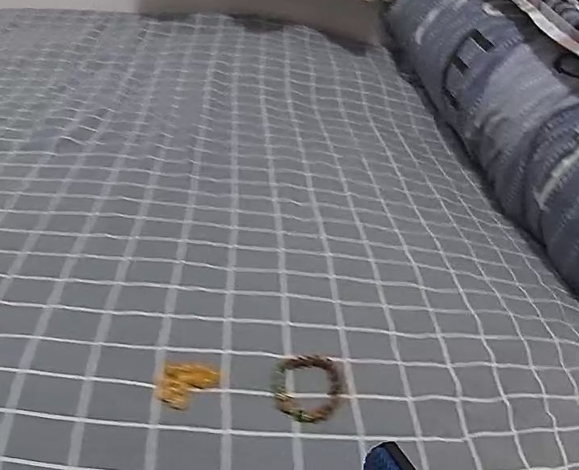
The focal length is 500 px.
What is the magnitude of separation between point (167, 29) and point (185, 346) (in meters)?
0.873

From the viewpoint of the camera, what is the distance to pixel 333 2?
1135 millimetres

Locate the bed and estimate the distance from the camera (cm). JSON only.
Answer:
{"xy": [156, 151], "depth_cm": 65.3}

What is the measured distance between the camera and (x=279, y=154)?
712mm

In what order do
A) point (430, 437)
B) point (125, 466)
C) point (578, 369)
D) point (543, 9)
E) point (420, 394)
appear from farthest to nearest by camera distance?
point (543, 9) > point (578, 369) > point (420, 394) > point (430, 437) > point (125, 466)

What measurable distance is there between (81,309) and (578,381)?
48.4 cm

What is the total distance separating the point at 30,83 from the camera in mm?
786

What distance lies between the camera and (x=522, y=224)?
711mm

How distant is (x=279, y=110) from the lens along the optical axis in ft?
2.788

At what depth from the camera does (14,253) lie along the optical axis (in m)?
0.421

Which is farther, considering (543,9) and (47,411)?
(543,9)

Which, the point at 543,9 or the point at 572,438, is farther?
the point at 543,9

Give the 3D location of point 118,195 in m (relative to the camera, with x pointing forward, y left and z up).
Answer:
(0.541, 0.192, 0.048)

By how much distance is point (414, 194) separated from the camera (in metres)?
0.703

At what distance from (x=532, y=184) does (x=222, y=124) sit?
47.5cm

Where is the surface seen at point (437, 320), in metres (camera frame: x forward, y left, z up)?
(0.467, -0.147, -0.078)

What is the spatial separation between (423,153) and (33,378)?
2.370 feet

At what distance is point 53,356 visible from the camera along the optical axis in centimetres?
33.0
